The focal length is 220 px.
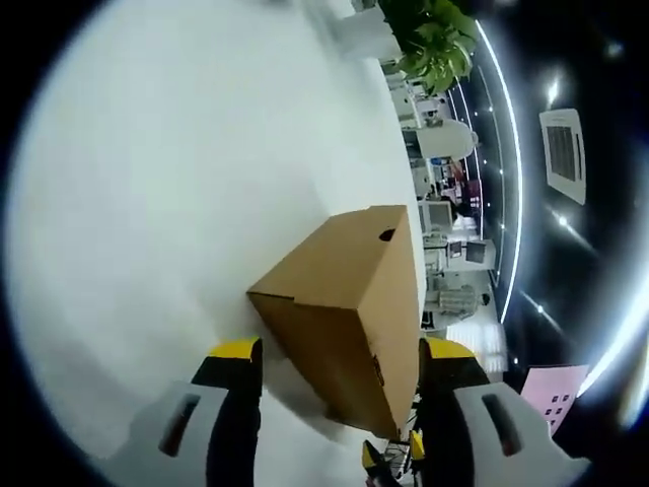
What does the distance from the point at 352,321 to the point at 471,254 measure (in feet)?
12.891

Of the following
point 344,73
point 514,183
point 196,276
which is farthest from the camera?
point 514,183

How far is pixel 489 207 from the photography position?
17.162 feet

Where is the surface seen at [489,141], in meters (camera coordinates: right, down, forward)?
(3.993, -2.771, 4.030)

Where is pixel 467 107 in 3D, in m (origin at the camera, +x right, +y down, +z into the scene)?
(3.666, -3.918, 4.168)

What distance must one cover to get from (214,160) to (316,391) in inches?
9.63

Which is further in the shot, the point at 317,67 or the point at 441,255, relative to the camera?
the point at 441,255

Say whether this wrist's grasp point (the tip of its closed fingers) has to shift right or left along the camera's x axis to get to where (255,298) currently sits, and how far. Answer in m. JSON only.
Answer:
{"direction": "left", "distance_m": 0.056}

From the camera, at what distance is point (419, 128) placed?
2.211 m

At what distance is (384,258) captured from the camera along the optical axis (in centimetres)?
13.7

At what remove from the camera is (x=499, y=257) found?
4857mm

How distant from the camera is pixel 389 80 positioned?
3.643 m

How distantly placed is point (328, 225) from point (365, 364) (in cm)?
14.4

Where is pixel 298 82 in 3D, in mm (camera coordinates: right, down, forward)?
(-47, -204, 205)

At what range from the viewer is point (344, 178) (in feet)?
0.974

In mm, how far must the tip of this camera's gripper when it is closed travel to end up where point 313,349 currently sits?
30

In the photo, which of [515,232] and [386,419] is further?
[515,232]

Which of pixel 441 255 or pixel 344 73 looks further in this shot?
pixel 441 255

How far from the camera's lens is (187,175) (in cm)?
10.5

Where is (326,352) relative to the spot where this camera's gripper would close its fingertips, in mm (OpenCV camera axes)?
(-5, 21, 9)

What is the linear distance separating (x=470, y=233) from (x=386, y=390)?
23.355 feet

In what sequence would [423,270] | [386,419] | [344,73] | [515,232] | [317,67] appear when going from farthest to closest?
[515,232], [423,270], [344,73], [317,67], [386,419]

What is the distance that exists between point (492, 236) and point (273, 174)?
7.231 meters

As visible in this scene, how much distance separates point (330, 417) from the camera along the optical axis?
22.4 cm

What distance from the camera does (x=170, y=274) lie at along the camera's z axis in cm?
9.5

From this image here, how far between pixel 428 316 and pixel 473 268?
122.92 inches

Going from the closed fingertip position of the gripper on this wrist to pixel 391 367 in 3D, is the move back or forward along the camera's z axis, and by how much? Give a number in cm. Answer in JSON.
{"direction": "forward", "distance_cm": 2.2}
